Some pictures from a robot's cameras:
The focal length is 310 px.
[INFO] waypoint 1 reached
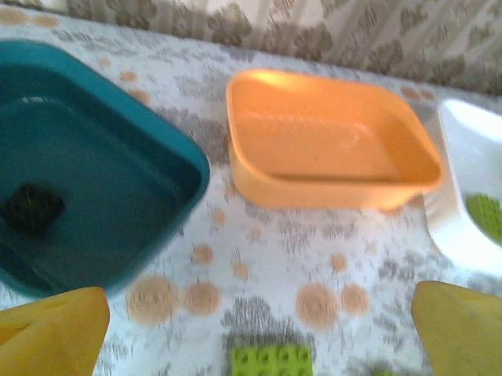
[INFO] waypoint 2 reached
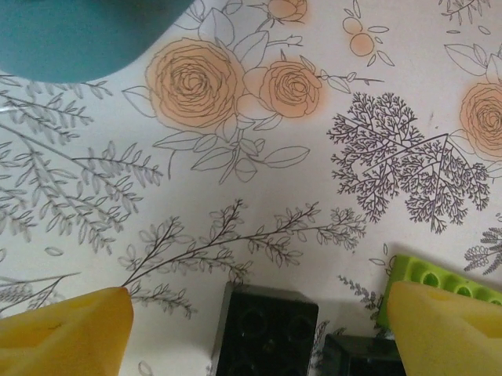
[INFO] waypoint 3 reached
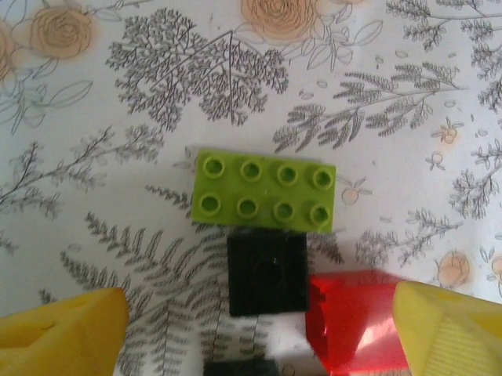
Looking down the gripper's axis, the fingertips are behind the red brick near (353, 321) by 11 mm.
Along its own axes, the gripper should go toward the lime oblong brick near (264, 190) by 3 mm to the right and 12 mm up.
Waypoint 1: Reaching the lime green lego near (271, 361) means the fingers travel 11 mm to the right, 146 mm down and 80 mm forward.
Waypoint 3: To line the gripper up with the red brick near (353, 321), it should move 35 mm to the right and 22 mm down.
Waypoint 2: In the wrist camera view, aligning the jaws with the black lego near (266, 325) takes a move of 2 mm to the right and 14 mm down.
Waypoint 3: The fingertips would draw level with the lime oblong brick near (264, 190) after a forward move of 51 mm.
